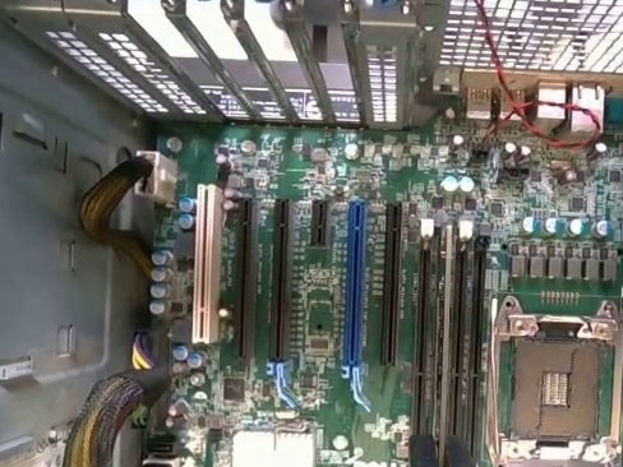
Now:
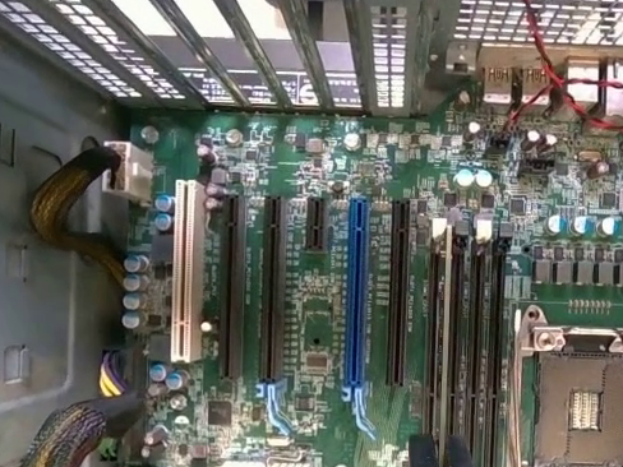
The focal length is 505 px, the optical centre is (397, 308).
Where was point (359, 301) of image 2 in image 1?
[357, 292]
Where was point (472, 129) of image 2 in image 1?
[457, 141]
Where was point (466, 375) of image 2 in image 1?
[451, 357]
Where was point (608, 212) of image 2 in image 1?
[576, 214]
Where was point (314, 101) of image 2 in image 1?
[318, 115]
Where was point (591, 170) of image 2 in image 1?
[561, 177]
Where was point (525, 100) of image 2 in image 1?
[502, 116]
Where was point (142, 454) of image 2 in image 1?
[166, 425]
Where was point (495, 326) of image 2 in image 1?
[476, 313]
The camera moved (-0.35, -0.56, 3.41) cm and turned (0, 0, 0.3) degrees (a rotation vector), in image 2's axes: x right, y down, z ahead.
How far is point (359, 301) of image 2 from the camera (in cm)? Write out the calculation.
In image 1: (357, 292)
Lens distortion: small
With the camera's turn undone = (357, 292) rotated by (0, 0, -0.3) degrees = (357, 292)
Shift in y = 292 − 301 = -9 px, too small to triangulate
Depth by eye ≈ 24.0 cm
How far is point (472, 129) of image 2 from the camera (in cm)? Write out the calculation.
In image 1: (457, 141)
Lens distortion: small
With the camera's turn undone = (457, 141) rotated by (0, 0, -0.3) degrees = (456, 141)
Shift in x = 456 − 472 = -16 px
Pixels from centre = 456 − 397 = 59 px
Depth = (focal length × move right − pixels from centre × move ahead) ÷ shift = (505 × (-0.35) − 59 × 3.41) ÷ (-16) = (-176.75 − 201.19) ÷ (-16) = -377.94 ÷ (-16) = 23.6 cm
